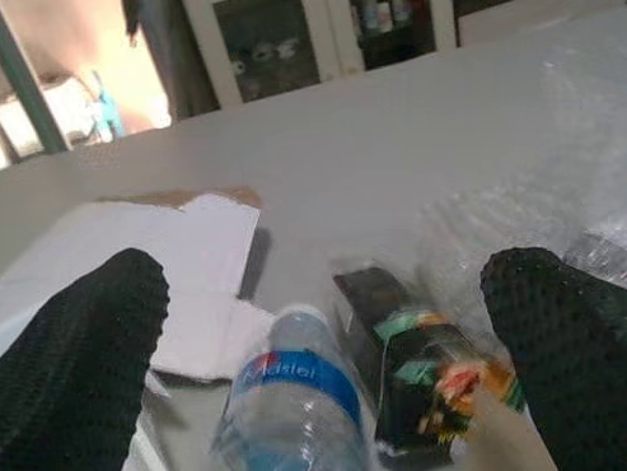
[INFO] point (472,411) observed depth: 165mm
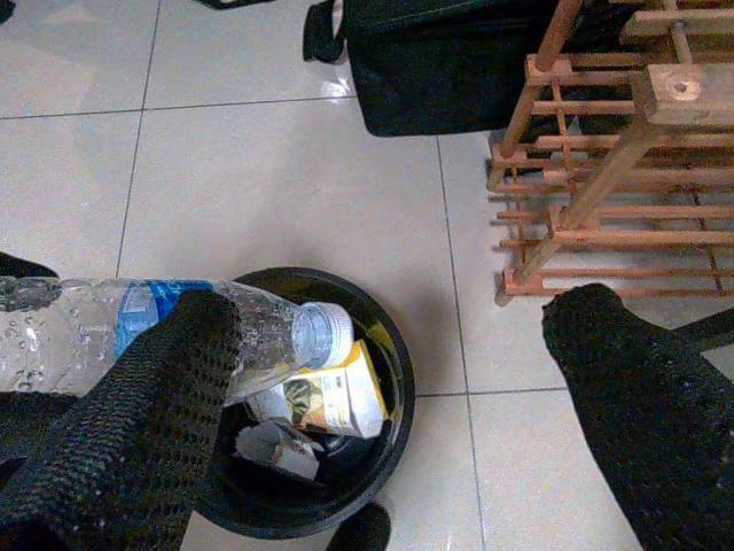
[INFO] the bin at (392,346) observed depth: 473mm
